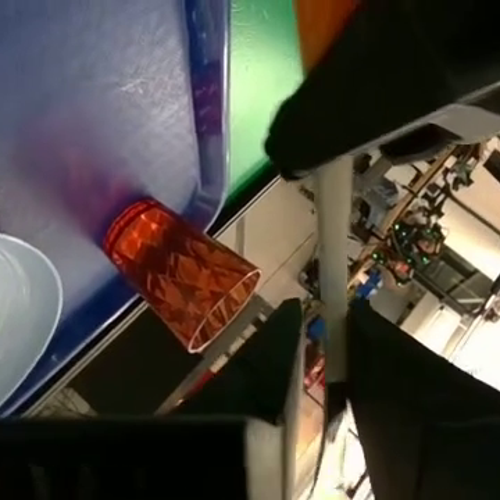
gripper opening for the cup: 7.3 centimeters
the cup max extent: 12.9 centimeters
viewer distance to the cup: 36.3 centimeters
